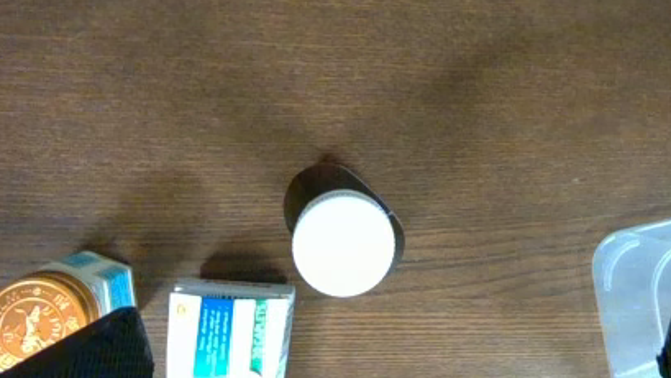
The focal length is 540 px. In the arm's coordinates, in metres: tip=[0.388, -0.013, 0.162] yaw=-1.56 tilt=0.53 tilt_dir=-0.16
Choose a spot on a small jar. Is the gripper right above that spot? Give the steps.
Small jar: pixel (76, 290)
Going straight down, the gripper lands at: (387, 272)
Gap right in the picture ≈ -0.117 m
Gap up in the picture ≈ -0.016 m
Picture right, in the arm's axes = (cos(yaw), sin(yaw)) = (cos(-1.56), sin(-1.56)) = (0.011, -1.000)
Picture up, in the arm's axes = (-sin(yaw), cos(yaw)) = (1.000, 0.011)
Move = gap right · picture right + gap up · picture up = -0.117 · (0.011, -1.000) + (-0.016) · (1.000, 0.011) = (-0.017, 0.117) m
New position = tip + move = (0.388, -0.013) + (-0.017, 0.117) = (0.371, 0.104) m
Distance to move = √((-0.017)² + 0.117²) = 0.118 m
Lined up (within 0.02 m)? 0.118 ≥ 0.02, so no
